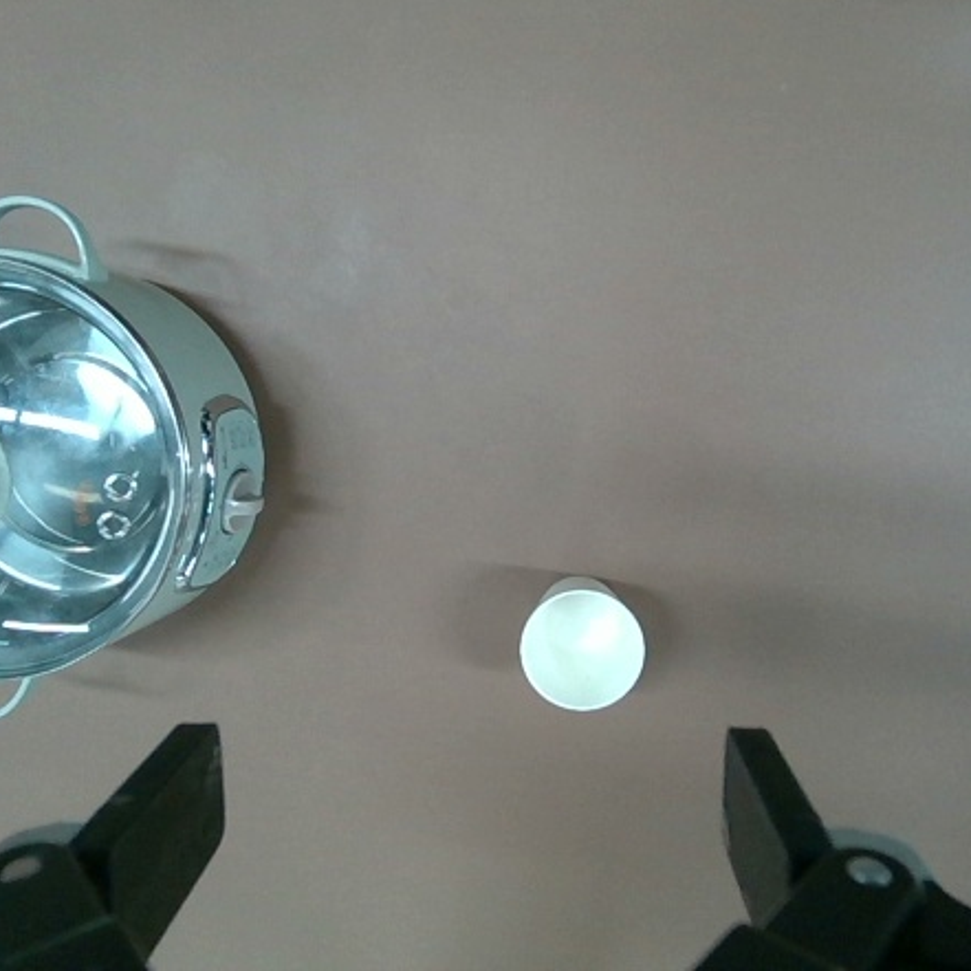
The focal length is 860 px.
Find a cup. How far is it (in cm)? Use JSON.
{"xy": [580, 641], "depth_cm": 53.1}
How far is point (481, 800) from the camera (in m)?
0.627
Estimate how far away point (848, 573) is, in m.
0.605
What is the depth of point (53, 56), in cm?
58.9
